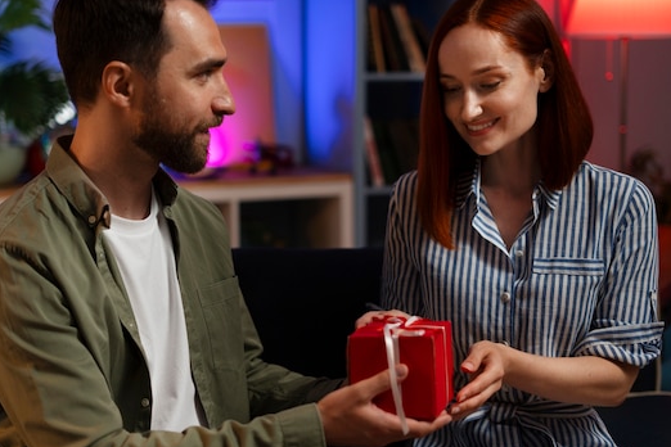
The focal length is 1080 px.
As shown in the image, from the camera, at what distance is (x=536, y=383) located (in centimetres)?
170

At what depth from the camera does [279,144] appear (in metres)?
4.51

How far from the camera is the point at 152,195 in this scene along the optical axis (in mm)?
1777

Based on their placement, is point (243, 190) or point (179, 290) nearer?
point (179, 290)

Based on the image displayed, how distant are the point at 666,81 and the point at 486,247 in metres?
3.67

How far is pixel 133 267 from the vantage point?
5.47 feet

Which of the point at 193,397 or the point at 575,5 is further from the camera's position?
the point at 575,5

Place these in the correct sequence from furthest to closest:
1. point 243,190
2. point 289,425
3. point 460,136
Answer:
1. point 243,190
2. point 460,136
3. point 289,425

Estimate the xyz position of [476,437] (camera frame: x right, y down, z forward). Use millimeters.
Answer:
(234, 356, 1804)

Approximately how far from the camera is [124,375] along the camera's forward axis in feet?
5.27

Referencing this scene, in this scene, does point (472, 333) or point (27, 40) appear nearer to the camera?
point (472, 333)

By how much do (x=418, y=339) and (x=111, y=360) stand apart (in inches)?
17.8

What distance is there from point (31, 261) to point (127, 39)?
379 mm

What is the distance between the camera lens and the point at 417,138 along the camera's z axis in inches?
168

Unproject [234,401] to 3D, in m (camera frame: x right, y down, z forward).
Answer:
(-0.17, 0.30, 1.83)

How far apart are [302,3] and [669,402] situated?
8.93 feet

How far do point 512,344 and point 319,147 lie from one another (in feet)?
9.05

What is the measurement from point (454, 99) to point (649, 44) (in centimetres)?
361

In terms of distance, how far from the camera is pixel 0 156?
3674 millimetres

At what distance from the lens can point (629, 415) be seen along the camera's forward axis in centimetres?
217

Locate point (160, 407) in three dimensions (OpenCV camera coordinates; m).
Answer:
(-0.27, 0.29, 1.68)

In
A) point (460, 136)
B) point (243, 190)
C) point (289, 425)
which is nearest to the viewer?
point (289, 425)

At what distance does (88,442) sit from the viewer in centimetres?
144
